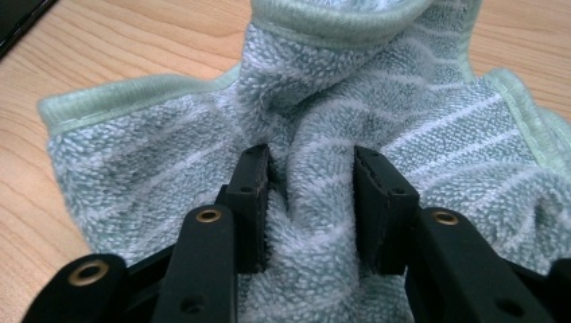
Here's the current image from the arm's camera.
- Along the viewing direction, how far away is the towel near (317, 202)?
[a] 9 centimeters
[b] 18 centimeters
- a
- Need depth of point (544, 147) from the camera.
[a] 1 centimeter
[b] 5 centimeters
[c] 3 centimeters
[d] 11 centimeters
- d
- Does point (23, 183) or point (544, 186) sit farther from the camera?
[a] point (544, 186)
[b] point (23, 183)
- b
- what is distance of point (131, 37) to the camera
[a] 10 centimeters
[b] 29 centimeters
[c] 17 centimeters
- c
- Range to point (41, 234)?
[a] 4 centimeters
[b] 11 centimeters
[c] 6 centimeters
- b
